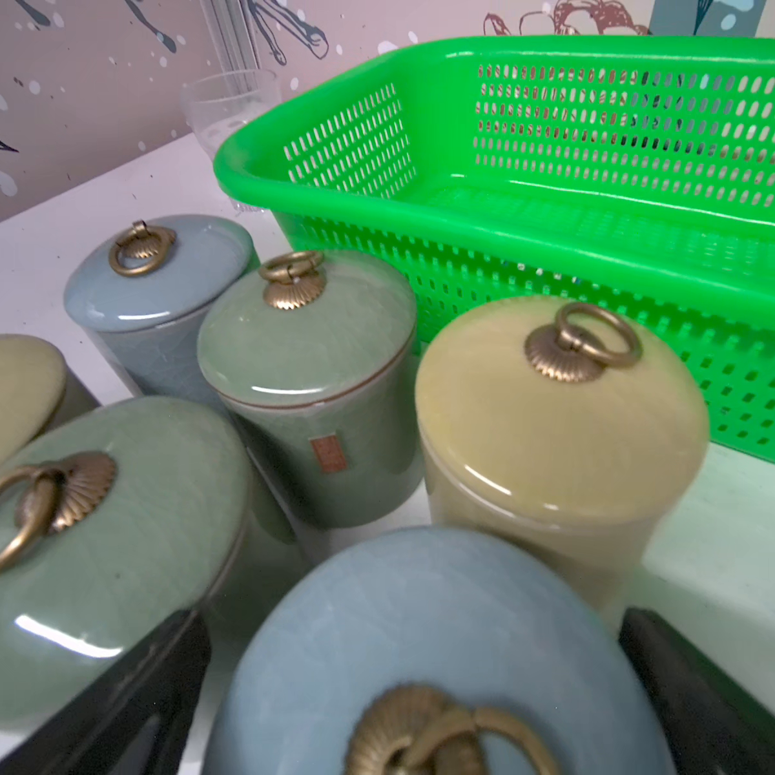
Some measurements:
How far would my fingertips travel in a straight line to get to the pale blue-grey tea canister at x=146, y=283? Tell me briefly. Close to 15 centimetres.
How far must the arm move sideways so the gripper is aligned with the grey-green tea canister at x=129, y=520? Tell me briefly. Close to 6 centimetres left.
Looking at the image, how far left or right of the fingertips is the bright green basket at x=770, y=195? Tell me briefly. Maybe 25 centimetres right.
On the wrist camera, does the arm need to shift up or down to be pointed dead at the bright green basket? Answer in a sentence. Move up in the image.
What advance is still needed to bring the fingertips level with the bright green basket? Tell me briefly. Estimated 26 centimetres.
